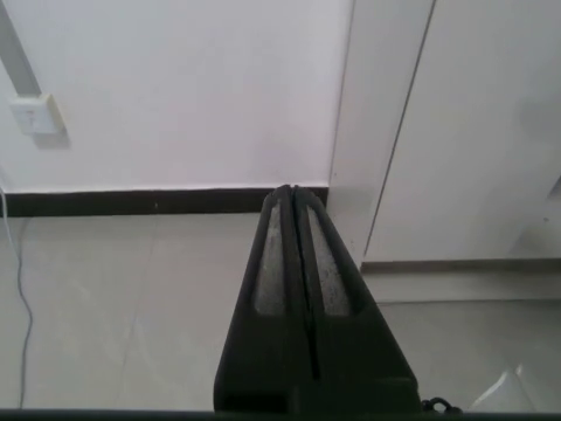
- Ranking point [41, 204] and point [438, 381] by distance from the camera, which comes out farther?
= point [41, 204]
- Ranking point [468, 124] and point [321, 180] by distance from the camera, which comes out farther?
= point [321, 180]
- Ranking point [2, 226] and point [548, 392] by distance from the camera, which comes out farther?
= point [2, 226]
